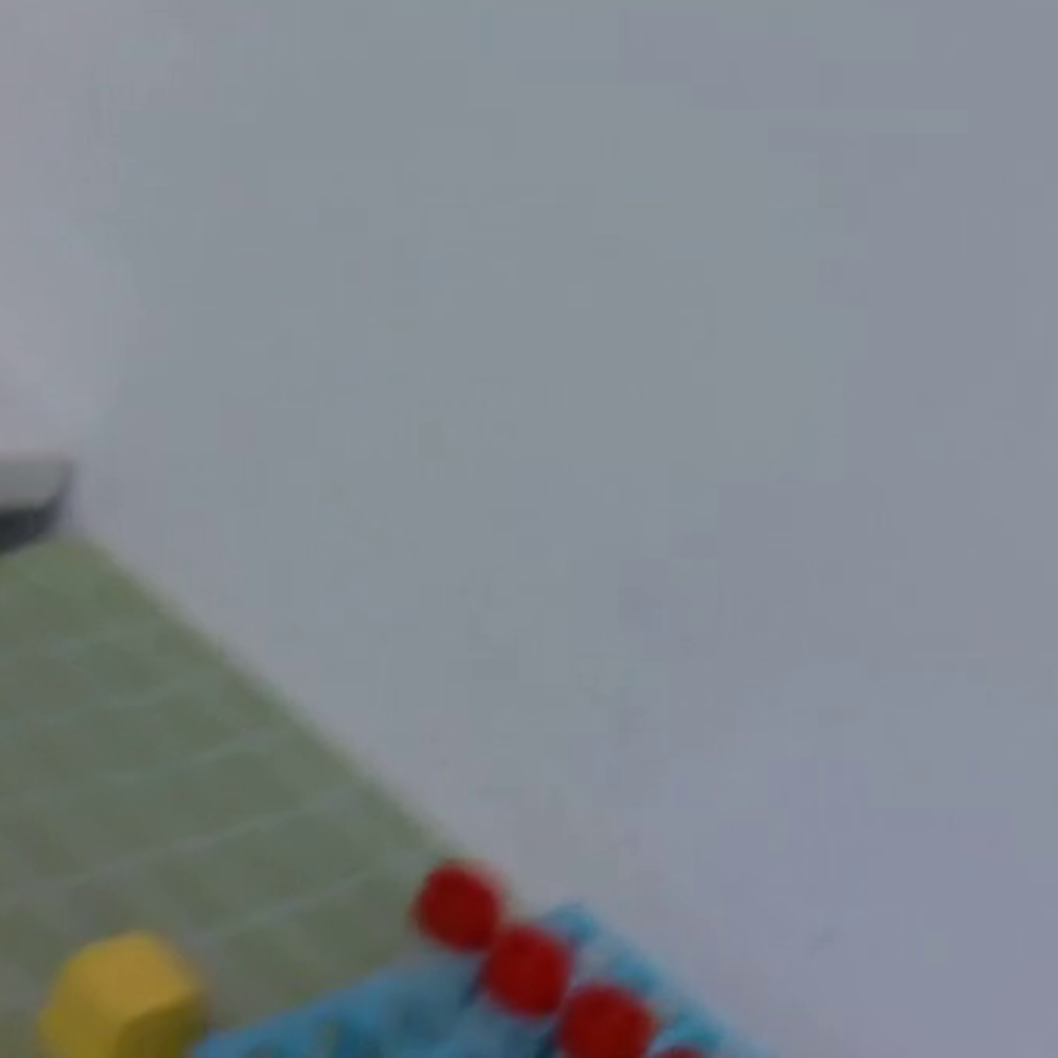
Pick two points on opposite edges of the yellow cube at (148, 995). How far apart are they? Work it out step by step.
Real size ≈ 5.2 cm
Endpoints: (51, 995), (204, 995)
Size in the image = 204 - 51 = 153 px
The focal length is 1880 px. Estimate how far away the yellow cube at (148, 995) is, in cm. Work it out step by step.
Depth = focal length · real size / size in the image = 1880 · 5.2 / 153 = 63.9 cm
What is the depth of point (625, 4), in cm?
75.1
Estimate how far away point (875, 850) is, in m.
0.697
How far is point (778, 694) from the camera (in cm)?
72.4
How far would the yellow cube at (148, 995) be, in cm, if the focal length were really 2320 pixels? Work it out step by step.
Depth = focal length · real size / size in the image = 2320 · 5.2 / 153 = 78.8 cm
